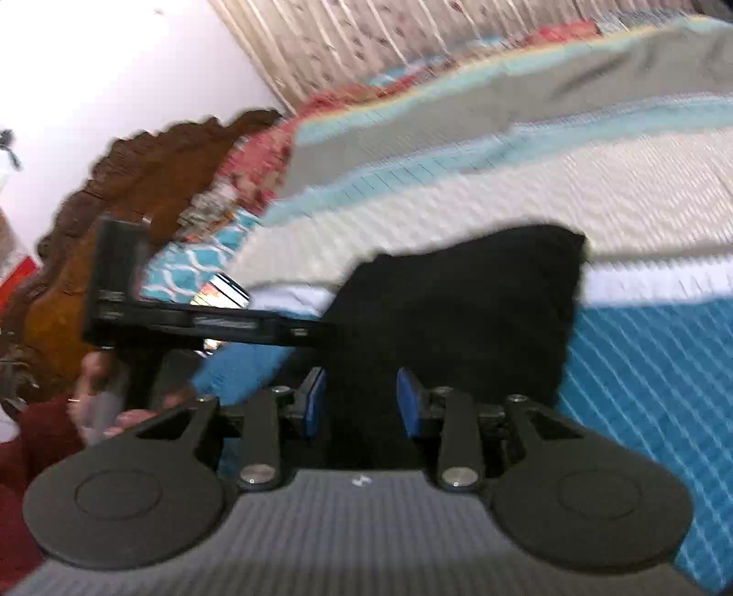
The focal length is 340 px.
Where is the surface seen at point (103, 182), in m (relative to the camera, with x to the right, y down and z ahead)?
(-0.978, -0.440, 0.948)

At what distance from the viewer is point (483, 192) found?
1.602ft

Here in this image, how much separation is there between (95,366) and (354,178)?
69.8 centimetres

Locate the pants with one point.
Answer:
[458, 312]

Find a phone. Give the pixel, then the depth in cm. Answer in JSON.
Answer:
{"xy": [224, 288], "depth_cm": 56.5}

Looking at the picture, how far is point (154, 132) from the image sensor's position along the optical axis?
1.147m

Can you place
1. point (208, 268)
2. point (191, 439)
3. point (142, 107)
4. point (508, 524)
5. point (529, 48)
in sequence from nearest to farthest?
point (508, 524), point (191, 439), point (529, 48), point (208, 268), point (142, 107)

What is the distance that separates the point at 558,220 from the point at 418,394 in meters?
0.343

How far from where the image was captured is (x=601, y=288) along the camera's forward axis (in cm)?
24.1

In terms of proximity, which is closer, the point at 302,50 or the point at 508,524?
the point at 508,524

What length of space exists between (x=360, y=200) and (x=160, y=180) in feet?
2.915

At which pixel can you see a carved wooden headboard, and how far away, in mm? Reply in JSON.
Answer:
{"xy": [113, 191], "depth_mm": 970}

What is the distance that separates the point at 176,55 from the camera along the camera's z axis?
1.167 metres

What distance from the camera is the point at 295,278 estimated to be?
0.597 m

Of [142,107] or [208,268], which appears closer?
[208,268]

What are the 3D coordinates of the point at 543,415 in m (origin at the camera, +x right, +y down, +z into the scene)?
(0.047, 0.030, 0.077)

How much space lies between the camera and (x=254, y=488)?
2.08 inches

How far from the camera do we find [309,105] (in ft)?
4.088

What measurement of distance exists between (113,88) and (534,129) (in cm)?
165.1

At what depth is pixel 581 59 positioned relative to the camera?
46.1cm
